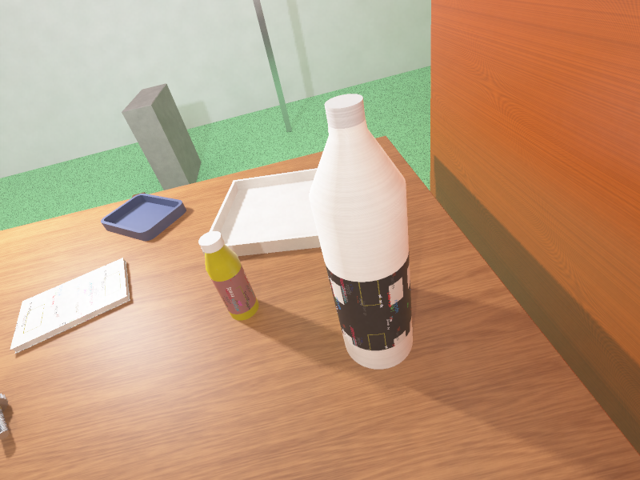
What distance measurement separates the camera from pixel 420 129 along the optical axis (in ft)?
8.956

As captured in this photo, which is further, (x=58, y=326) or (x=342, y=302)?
(x=58, y=326)

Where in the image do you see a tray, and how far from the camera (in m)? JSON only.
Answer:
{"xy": [144, 216], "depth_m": 0.838}

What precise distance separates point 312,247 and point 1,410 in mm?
492

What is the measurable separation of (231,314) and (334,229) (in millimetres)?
295

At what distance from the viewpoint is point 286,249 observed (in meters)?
0.641

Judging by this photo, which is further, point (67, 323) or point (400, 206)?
point (67, 323)

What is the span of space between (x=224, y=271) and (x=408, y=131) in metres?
2.557

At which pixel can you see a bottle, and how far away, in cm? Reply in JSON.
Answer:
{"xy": [364, 237], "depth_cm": 30.4}

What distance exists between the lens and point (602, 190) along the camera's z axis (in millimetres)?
449

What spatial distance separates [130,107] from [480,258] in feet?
7.887

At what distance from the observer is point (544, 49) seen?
1.594ft

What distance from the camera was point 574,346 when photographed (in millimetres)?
580

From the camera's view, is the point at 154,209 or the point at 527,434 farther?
the point at 154,209

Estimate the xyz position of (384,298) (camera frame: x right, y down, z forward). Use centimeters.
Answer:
(6.4, 5.9, 35.5)

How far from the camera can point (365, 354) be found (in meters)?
0.420

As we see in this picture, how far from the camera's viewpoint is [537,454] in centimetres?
33.8

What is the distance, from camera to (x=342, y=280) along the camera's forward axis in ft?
1.144

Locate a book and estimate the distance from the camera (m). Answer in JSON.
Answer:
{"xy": [70, 304], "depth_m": 0.624}

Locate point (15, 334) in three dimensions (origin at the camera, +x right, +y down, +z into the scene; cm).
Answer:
(-50.5, 15.7, 59.0)
